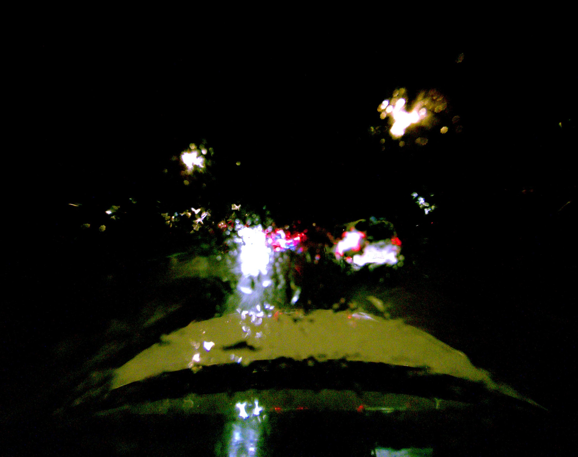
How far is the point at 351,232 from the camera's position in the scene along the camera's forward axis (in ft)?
20.9

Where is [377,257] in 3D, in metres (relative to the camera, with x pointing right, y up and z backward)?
(2.47, -0.88, -6.34)

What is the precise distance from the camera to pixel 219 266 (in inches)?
414

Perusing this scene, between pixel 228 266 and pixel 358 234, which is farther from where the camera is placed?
pixel 228 266

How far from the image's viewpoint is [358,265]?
249 inches

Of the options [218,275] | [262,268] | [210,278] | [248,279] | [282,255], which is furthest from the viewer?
[282,255]

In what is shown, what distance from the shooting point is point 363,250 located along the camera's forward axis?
6.33 metres

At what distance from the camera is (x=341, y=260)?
740 cm

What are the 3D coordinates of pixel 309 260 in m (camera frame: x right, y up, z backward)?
(0.94, -1.90, -12.62)

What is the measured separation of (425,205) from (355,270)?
6660cm

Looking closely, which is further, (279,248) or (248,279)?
(279,248)

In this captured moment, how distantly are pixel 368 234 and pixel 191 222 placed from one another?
2748 cm

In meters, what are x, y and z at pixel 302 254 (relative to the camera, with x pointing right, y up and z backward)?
(0.53, -1.58, -12.64)

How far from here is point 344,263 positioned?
696 cm

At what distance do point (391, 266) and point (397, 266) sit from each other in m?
0.17

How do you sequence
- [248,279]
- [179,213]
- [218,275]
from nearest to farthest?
[248,279]
[218,275]
[179,213]

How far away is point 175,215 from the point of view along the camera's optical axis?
18569 mm

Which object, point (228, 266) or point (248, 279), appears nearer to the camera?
point (248, 279)

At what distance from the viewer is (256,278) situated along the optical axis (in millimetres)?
7446

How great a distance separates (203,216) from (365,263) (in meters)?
27.6

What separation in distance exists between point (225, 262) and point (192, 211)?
20231 millimetres

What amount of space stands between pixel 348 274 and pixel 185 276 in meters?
6.09

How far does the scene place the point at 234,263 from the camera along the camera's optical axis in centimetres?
1175
